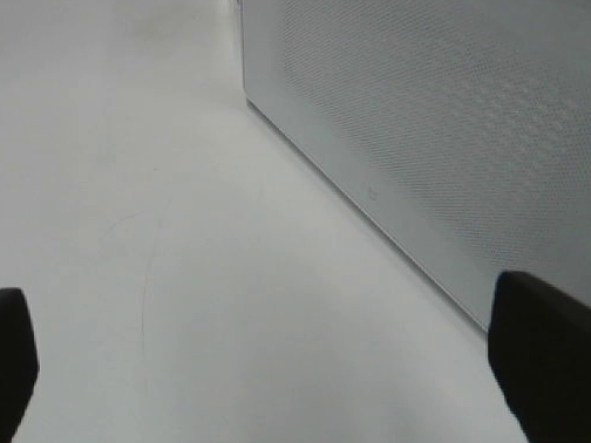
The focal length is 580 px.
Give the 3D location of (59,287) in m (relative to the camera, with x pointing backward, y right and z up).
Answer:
(-0.412, -0.170, -0.048)

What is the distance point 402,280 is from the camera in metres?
0.428

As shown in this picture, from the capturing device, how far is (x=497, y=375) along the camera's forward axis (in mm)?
125

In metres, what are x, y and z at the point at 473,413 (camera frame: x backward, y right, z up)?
(-0.371, 0.108, -0.117)

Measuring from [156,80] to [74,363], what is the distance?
0.300m

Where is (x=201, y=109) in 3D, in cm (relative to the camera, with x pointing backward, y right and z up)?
(-53.9, -8.9, 10.6)

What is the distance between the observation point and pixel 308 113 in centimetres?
45.6

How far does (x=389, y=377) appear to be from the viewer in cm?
38.2

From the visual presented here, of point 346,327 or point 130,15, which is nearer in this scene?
point 346,327

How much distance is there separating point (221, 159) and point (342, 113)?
13.1 cm

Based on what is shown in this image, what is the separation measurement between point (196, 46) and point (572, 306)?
0.556 m

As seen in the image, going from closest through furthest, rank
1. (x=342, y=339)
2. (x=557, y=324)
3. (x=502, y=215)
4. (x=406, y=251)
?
(x=557, y=324) < (x=502, y=215) < (x=342, y=339) < (x=406, y=251)

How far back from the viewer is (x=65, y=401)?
1.187 feet

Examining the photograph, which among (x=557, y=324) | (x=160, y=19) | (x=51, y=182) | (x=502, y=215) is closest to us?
(x=557, y=324)

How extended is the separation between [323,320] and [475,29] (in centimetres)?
21.2

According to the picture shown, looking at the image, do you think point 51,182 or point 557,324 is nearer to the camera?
point 557,324

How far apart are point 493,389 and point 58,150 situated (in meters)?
0.391

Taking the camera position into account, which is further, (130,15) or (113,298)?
(130,15)

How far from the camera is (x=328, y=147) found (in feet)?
1.493

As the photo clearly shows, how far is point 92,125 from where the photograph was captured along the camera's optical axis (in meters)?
0.519

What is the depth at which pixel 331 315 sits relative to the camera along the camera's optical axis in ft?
1.338

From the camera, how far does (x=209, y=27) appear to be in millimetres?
624

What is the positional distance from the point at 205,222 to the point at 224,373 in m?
0.126
